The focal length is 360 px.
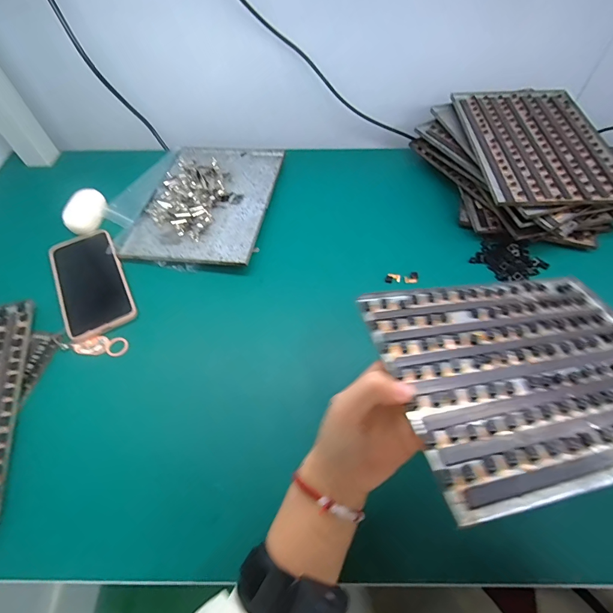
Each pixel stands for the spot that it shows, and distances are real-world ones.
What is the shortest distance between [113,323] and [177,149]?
344 millimetres

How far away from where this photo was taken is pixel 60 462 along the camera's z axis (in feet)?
1.193

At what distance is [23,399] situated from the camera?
38.9 cm

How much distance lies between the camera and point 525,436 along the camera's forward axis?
23.7 centimetres

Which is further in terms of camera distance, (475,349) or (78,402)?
(78,402)

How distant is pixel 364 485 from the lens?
0.875 ft

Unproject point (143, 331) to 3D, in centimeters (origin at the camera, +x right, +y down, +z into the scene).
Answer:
(-19.4, 2.9, 43.9)

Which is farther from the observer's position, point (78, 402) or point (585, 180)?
point (585, 180)

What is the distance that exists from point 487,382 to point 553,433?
5.0cm

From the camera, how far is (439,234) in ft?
1.667

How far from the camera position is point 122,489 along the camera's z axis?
0.362 metres

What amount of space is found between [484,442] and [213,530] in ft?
0.860

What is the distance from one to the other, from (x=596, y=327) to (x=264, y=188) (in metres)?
0.444

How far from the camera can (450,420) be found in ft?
0.785

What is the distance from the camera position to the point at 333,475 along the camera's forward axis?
0.260 meters

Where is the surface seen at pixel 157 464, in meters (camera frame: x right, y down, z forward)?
(-0.154, 0.164, 0.380)

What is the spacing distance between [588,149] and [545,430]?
44.3 cm

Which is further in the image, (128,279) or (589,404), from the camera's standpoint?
(128,279)

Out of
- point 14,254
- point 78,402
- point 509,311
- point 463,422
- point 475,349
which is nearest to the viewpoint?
point 463,422

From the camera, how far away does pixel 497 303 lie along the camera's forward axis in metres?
0.332

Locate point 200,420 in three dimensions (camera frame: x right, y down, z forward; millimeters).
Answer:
(-117, 126, 405)

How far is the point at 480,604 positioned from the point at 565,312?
28.3 centimetres

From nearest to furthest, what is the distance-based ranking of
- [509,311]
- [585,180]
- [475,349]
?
1. [475,349]
2. [509,311]
3. [585,180]
